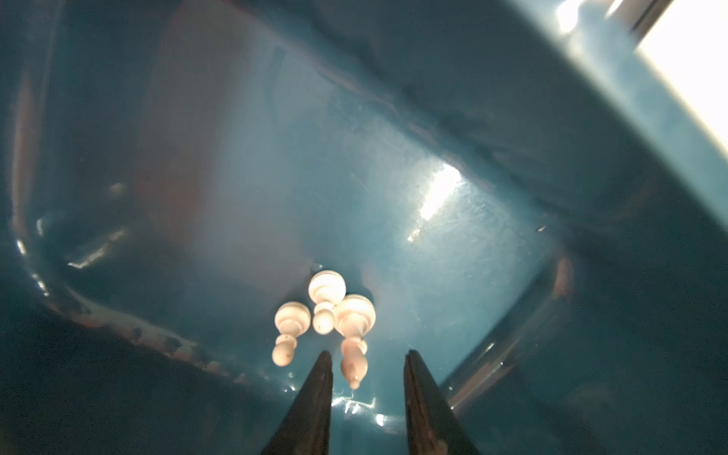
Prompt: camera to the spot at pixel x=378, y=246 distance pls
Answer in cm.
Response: 11 cm.

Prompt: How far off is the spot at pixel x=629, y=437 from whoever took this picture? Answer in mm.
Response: 87 mm.

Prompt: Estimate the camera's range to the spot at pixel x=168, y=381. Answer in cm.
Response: 11 cm.

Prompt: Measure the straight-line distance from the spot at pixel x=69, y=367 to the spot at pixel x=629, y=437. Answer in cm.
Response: 21 cm.

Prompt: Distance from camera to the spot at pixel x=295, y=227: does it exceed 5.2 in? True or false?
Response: False.

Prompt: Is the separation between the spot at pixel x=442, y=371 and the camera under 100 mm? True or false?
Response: False.

